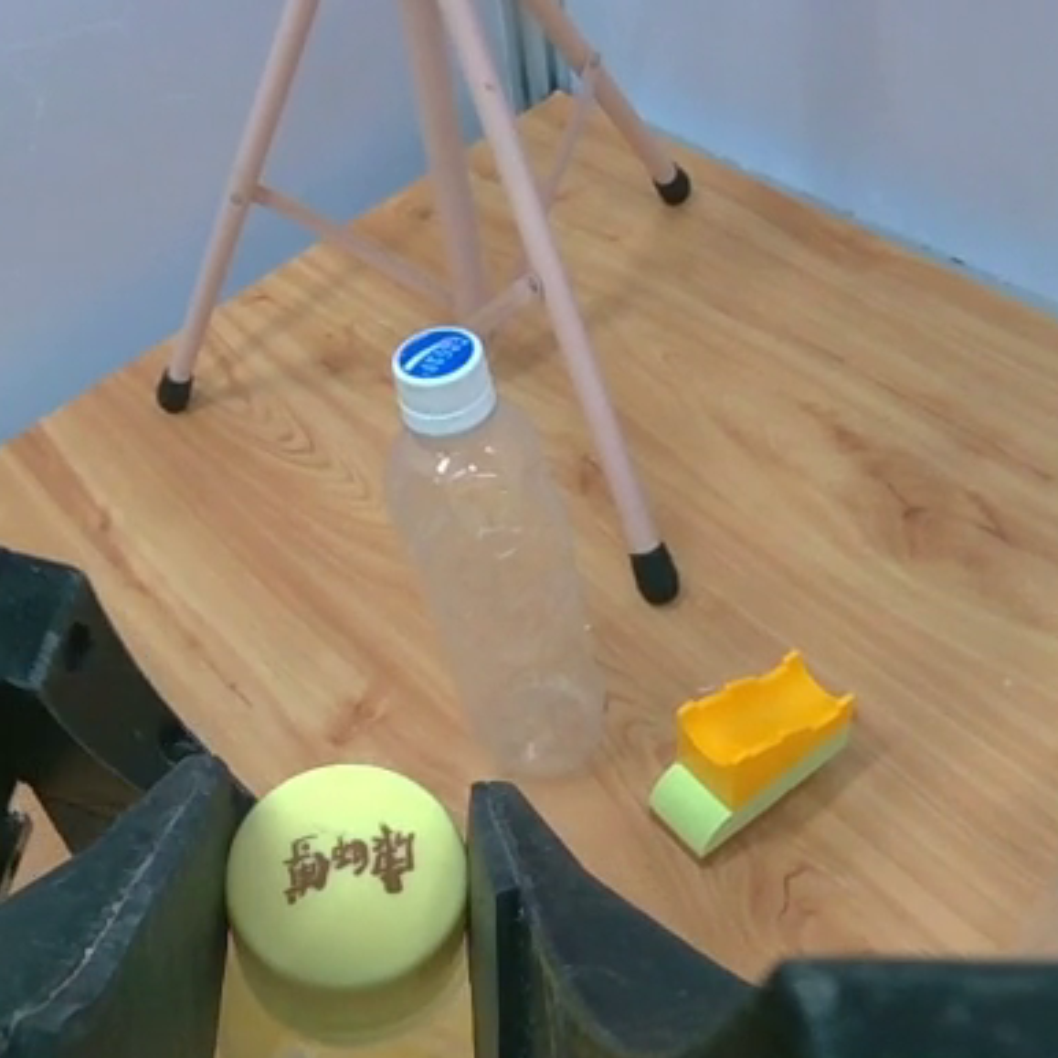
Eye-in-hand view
> If the yellow cap at (x=343, y=872) is dragged toward the small orange-and-green block at (x=749, y=749), which side of the yellow cap at (x=343, y=872) trails, right or left?
left
> Panning a tight window horizontally from the small orange-and-green block at (x=749, y=749) toward the yellow cap at (x=343, y=872): is that a pan to the left or right?
left
